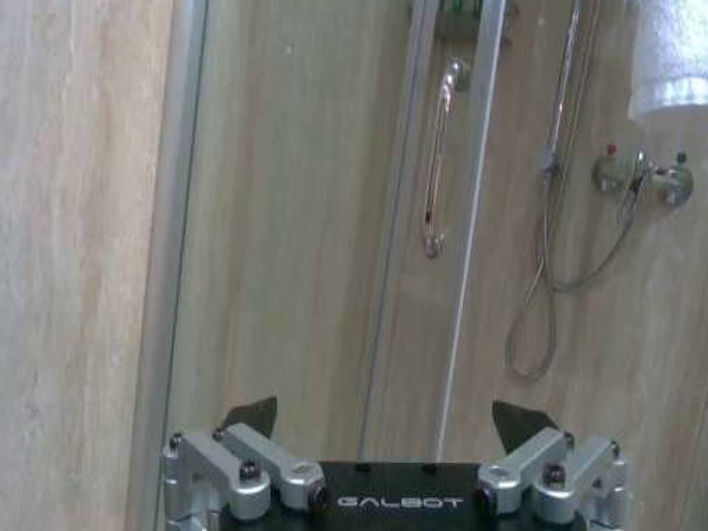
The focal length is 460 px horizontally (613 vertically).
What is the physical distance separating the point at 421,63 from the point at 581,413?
93.3cm

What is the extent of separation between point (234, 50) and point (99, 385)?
414 millimetres

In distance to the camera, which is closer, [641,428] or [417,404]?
[417,404]

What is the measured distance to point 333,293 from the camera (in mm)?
549

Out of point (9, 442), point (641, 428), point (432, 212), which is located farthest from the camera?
point (641, 428)

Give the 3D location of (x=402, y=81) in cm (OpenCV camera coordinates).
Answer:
(5.5, -15.3, 50.1)

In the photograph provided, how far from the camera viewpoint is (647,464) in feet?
3.447

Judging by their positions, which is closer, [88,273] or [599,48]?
[88,273]

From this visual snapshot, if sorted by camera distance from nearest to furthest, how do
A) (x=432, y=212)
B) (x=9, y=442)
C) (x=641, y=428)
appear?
(x=432, y=212), (x=9, y=442), (x=641, y=428)

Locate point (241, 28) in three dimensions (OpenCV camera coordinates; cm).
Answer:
(-15.8, -25.3, 64.8)

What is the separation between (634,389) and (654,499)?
19.3 cm

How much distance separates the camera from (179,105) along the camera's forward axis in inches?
26.13

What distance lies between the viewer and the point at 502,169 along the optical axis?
4.059ft

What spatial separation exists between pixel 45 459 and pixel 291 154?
0.461 m

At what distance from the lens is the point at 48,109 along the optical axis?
1.823 feet

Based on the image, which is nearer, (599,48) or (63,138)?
(63,138)

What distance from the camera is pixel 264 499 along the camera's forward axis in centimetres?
11.8

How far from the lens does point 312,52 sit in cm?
54.0

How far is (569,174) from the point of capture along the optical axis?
115.3cm

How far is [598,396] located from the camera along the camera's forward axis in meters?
1.110

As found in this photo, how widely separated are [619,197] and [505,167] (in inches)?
11.28

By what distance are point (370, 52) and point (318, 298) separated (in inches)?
8.90

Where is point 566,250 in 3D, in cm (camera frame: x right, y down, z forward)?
(55.2, -2.9, 115.5)
